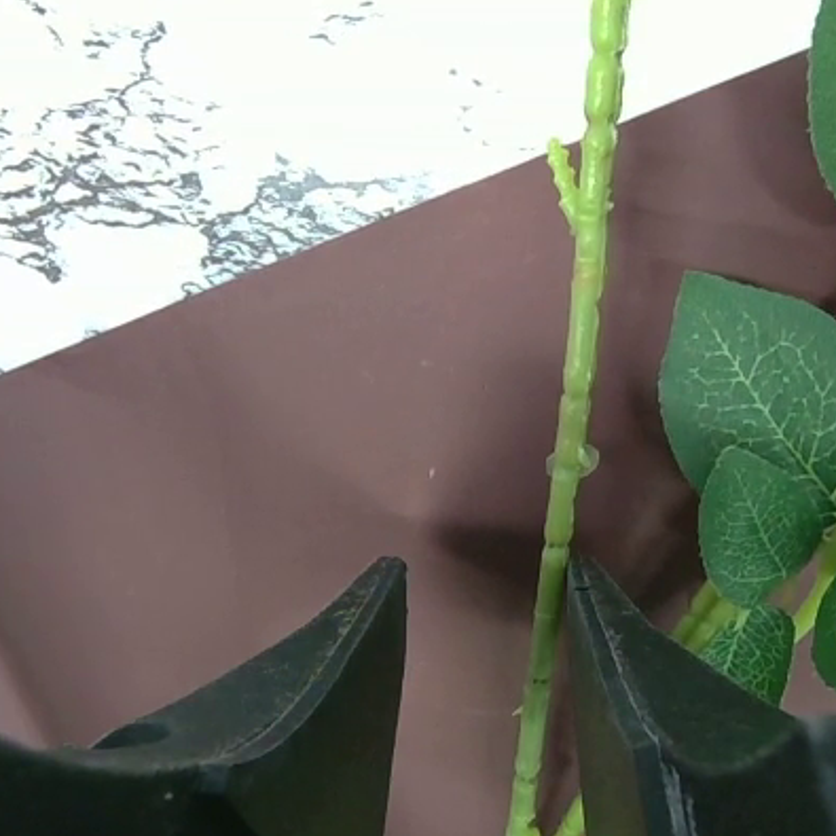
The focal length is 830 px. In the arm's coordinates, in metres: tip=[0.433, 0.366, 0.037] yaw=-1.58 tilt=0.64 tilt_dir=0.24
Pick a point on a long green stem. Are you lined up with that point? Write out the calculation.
Long green stem: at (608, 26)
Spot straight below the gripper: (502, 543)
Error right in the image ~ 0.020 m
Error up in the image ~ 0.091 m
Image right, in the arm's axes = (cos(yaw), sin(yaw)) = (cos(-1.58), sin(-1.58)) = (-0.009, -1.000)
Image up, in the arm's axes = (-sin(yaw), cos(yaw)) = (1.000, -0.009)
Move = error right * image right + error up * image up = 0.020 * (-0.009, -1.000) + 0.091 * (1.000, -0.009) = (0.091, -0.021) m
New position = tip + move = (0.433, 0.366) + (0.091, -0.021) = (0.524, 0.345) m
Distance to move = sqrt(0.091**2 + (-0.021)**2) = 0.093 m
Lined up (within 0.02 m)? 0.093 >= 0.02, so no
